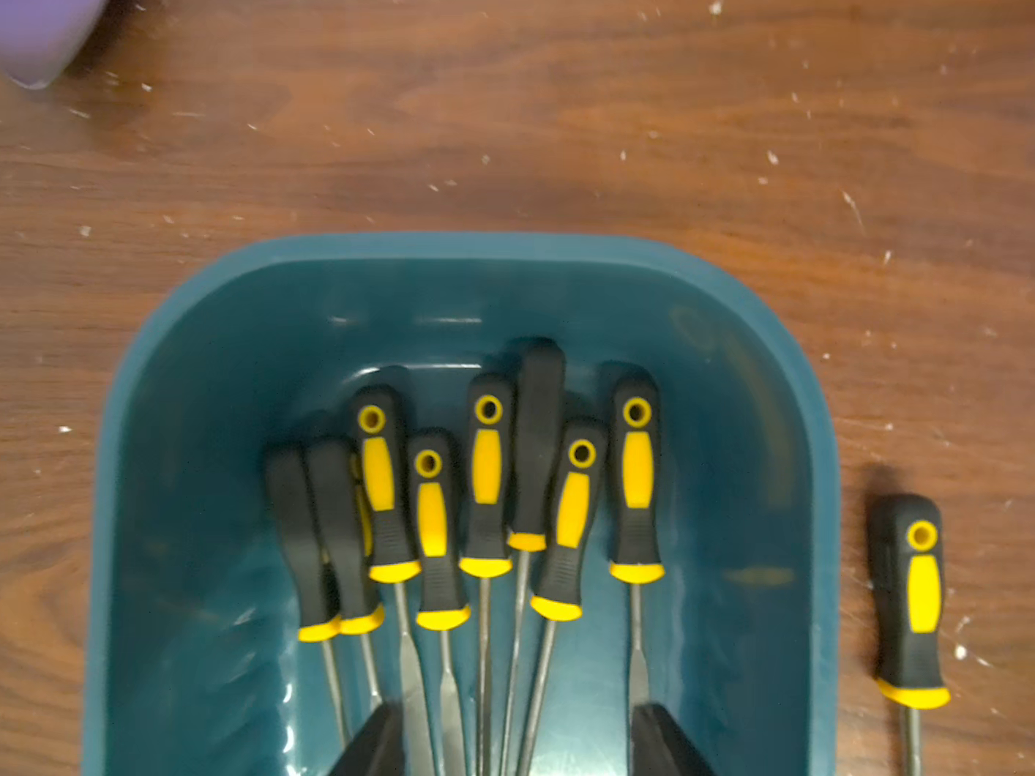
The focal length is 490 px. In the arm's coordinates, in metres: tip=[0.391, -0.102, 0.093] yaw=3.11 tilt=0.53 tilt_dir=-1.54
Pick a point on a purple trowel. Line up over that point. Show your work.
Purple trowel: at (29, 1)
Going straight down, the gripper lands at: (519, 603)
Gap right in the image ≈ -0.173 m
Gap up in the image ≈ 0.200 m
Image right, in the arm's axes = (cos(yaw), sin(yaw)) = (cos(3.11), sin(3.11)) = (-1.000, 0.032)
Image up, in the arm's axes = (-sin(yaw), cos(yaw)) = (-0.032, -1.000)
Move = gap right * image right + gap up * image up = -0.173 * (-1.000, 0.032) + 0.200 * (-0.032, -1.000) = (0.167, -0.206) m
Goal = tip + move = (0.391, -0.102) + (0.167, -0.206) = (0.558, -0.308) m
Length of the move = sqrt(0.167^2 + (-0.206)^2) = 0.265 m
Lined up to begin with (within 0.02 m)? 0.265 >= 0.02, so no
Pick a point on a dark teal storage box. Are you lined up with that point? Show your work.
Dark teal storage box: at (210, 739)
Going straight down, the gripper lands at: (519, 603)
Gap right in the image ≈ -0.090 m
Gap up in the image ≈ -0.030 m
Image right, in the arm's axes = (cos(yaw), sin(yaw)) = (cos(3.11), sin(3.11)) = (-1.000, 0.032)
Image up, in the arm's axes = (-sin(yaw), cos(yaw)) = (-0.032, -1.000)
Move = gap right * image right + gap up * image up = -0.090 * (-1.000, 0.032) + (-0.030) * (-0.032, -1.000) = (0.091, 0.027) m
Goal = tip + move = (0.391, -0.102) + (0.091, 0.027) = (0.482, -0.075) m
Length of the move = sqrt(0.091^2 + 0.027^2) = 0.095 m
Lined up (within 0.02 m)? 0.095 >= 0.02, so no
